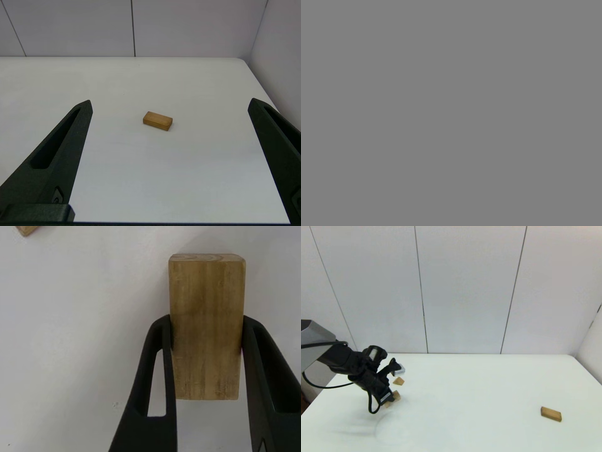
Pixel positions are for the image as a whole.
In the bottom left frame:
The camera sees the arch block at (206, 326) at a depth of 11.1 centimetres.
From the arch block at (206, 326) to point (90, 233) it is 7.3 centimetres.
Taking depth into account, point (79, 290) and point (85, 441) are 9.5 centimetres apart.
The straight-line distance between point (0, 447) and point (84, 306) is 11.7 centimetres.
Measured from the camera, point (0, 447) is 20.0 centimetres away.
Point (84, 306) appears at a camera distance of 15.3 centimetres.
Comparing point (90, 233) with point (97, 371), the object at greater depth is point (97, 371).
